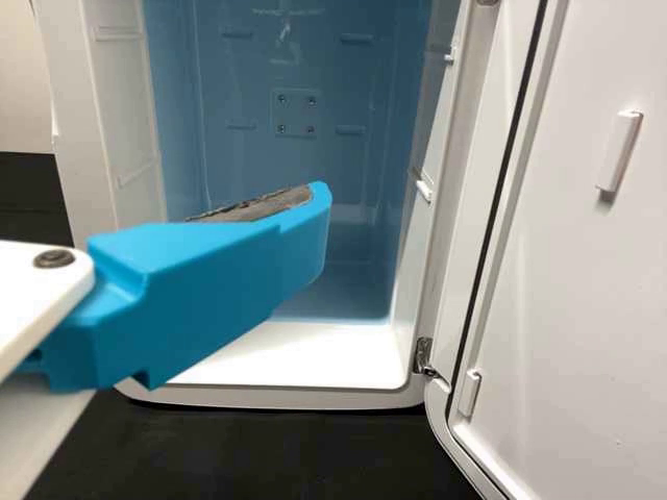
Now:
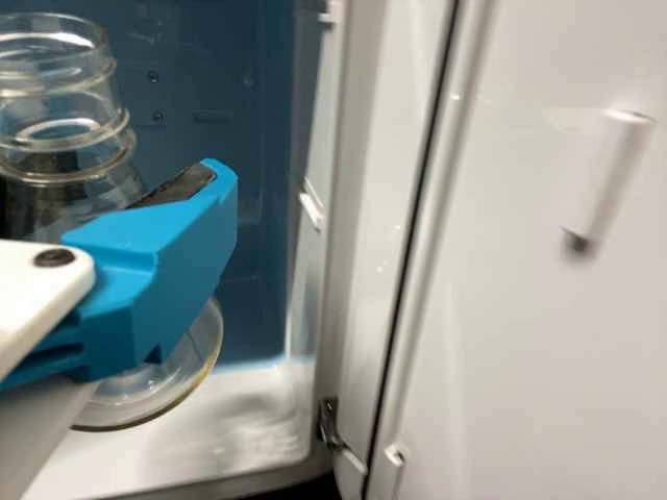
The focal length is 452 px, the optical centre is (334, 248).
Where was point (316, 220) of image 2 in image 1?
[428, 194]
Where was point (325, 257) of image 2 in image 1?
[431, 225]
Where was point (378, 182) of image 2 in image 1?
[475, 169]
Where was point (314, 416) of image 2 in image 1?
[411, 355]
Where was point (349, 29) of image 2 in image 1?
[463, 65]
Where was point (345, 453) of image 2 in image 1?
[435, 380]
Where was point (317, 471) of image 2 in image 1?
[411, 401]
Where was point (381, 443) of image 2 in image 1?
[464, 366]
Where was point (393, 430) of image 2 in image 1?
[474, 355]
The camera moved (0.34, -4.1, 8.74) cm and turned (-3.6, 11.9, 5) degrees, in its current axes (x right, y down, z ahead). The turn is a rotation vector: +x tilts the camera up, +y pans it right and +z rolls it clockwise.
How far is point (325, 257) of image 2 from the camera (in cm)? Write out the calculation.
Match in image 1: (431, 225)
Lens distortion: small
Without the rotation = (431, 225) rotated by (3.6, -11.9, -5) degrees = (332, 193)
Shift in y = 193 - 257 = -64 px
Pixels from centre = 193 - 248 = -55 px
Depth = (focal length * move down - pixels from centre * move ahead) / shift = (452 * (-4.1) - (-55) * 8.74) / (-64) = (-1853.2 - (-480.7)) / (-64) = -1372.5 / (-64) = 21.4 cm
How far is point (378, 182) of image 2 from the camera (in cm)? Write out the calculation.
Match in image 1: (475, 169)
Lens distortion: small
Without the rotation = (475, 169) rotated by (3.6, -11.9, -5) degrees = (370, 135)
Shift in y = 135 - 182 = -47 px
Pixels from centre = 135 - 248 = -113 px
Depth = (focal length * move down - pixels from centre * move ahead) / shift = (452 * (-4.1) - (-113) * 8.74) / (-47) = (-1853.2 - (-987.62)) / (-47) = -865.58 / (-47) = 18.4 cm
